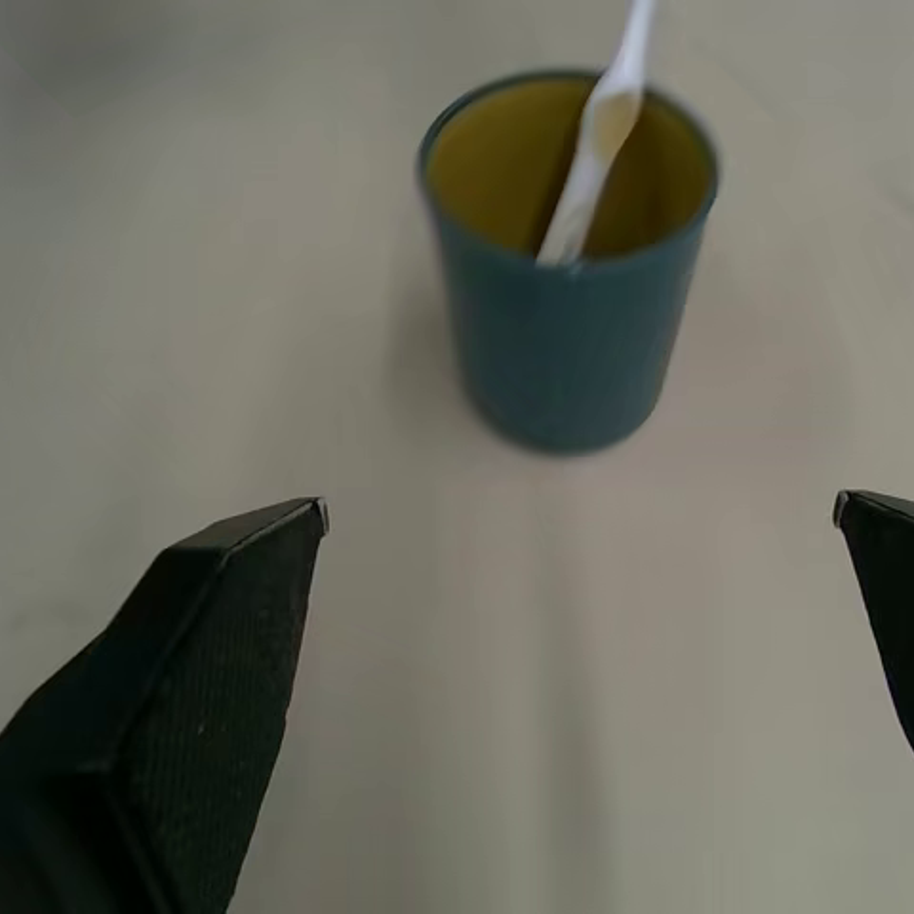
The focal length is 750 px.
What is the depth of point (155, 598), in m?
0.07
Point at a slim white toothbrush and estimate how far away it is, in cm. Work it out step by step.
Position in the image: (602, 113)
Edge pixels: (579, 124), (623, 142)
Size in pixels = sqrt((623 - 579)**2 + (142 - 124)**2) = 48 px
Real size ~ 1.3 cm
Depth = focal length * real size / size in pixels = 750 * 1.3 / 48 = 20.3 cm
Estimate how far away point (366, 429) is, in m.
0.25
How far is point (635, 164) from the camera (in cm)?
21.9
